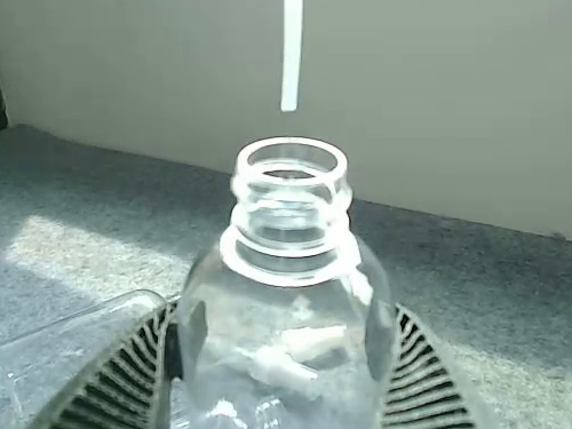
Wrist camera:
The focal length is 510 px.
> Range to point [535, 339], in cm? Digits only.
33.3
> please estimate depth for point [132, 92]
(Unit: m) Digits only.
0.596
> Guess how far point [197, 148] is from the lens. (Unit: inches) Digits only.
23.0
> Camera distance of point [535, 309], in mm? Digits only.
359
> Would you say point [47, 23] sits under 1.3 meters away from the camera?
Yes.
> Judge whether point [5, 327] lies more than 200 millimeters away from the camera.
Yes.
